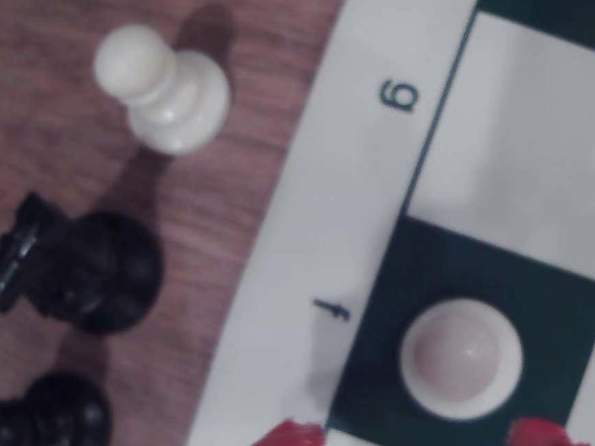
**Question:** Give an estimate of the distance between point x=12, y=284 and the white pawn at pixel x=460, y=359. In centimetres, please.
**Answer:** 7 centimetres.

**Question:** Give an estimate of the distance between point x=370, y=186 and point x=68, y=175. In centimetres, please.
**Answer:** 6 centimetres.

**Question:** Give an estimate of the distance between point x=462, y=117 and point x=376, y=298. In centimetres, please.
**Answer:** 3 centimetres.

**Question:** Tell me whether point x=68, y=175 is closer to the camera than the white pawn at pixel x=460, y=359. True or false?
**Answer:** False.

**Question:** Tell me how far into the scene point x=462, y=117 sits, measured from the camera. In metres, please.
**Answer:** 0.14 metres.

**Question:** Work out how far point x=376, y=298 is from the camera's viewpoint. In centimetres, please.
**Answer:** 14 centimetres.

